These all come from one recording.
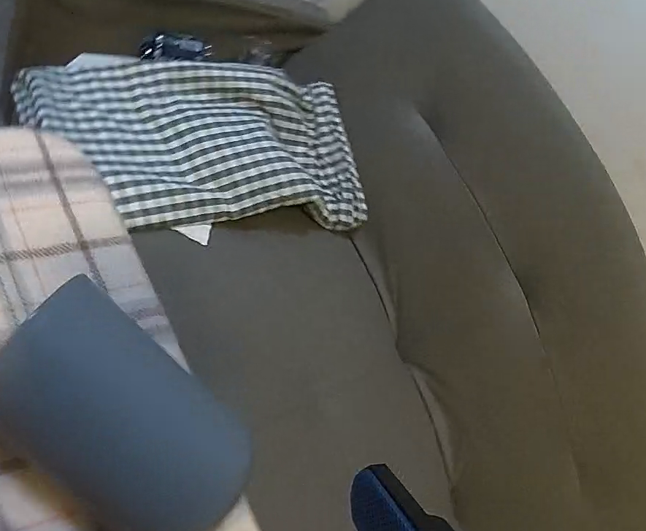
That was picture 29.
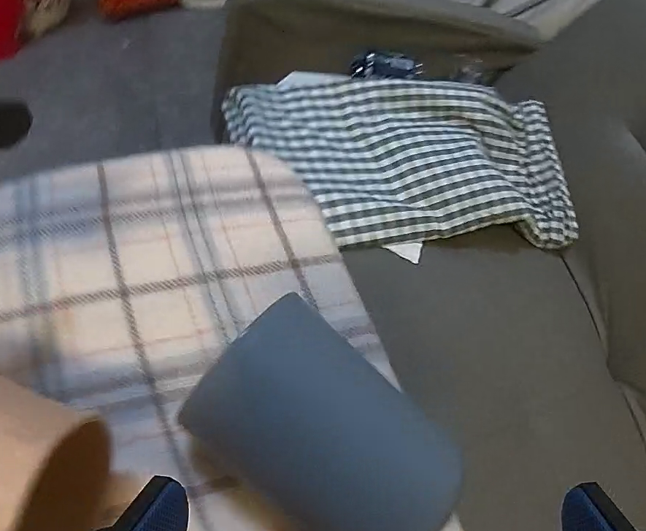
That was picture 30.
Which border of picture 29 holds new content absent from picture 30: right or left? right
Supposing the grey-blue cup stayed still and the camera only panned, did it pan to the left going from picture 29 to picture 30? yes
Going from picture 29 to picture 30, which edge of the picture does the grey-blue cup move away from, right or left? left
